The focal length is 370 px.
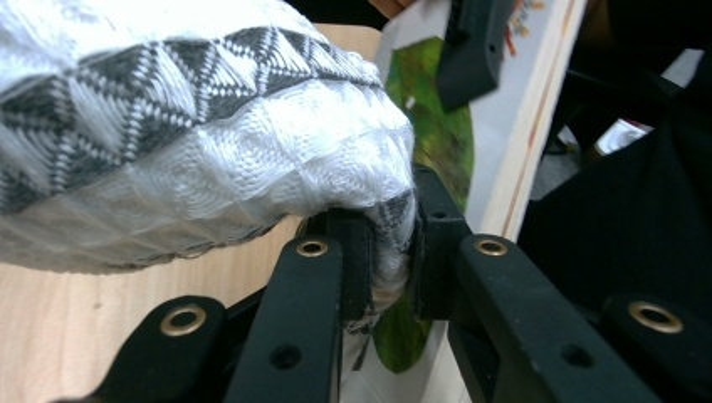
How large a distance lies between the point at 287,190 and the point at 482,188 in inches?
2.91

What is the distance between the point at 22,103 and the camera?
4.9cm

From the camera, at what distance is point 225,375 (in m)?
0.061

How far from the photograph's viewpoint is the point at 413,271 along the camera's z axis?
0.294 ft

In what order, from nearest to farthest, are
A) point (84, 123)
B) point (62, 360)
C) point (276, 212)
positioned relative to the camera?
point (84, 123) → point (276, 212) → point (62, 360)

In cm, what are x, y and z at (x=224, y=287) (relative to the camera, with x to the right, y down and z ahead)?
(-8.1, 5.3, 22.2)

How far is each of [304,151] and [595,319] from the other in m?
0.060

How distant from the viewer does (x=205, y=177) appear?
6.2 cm

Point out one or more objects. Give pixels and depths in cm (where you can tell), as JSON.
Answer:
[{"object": "white weave", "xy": [254, 160], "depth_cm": 6.3}, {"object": "board", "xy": [506, 141]}]

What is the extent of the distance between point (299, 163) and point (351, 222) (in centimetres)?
2.1

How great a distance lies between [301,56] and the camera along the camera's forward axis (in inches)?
2.57

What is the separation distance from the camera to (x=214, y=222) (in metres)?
0.070

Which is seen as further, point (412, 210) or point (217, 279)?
point (217, 279)

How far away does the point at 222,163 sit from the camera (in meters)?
0.061

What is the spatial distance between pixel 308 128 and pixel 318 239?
0.025 metres

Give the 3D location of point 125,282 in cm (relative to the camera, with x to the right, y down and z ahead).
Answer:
(-13.8, 4.9, 21.7)

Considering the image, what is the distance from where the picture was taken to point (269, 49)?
0.062 m

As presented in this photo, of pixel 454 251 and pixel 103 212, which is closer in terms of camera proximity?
pixel 103 212
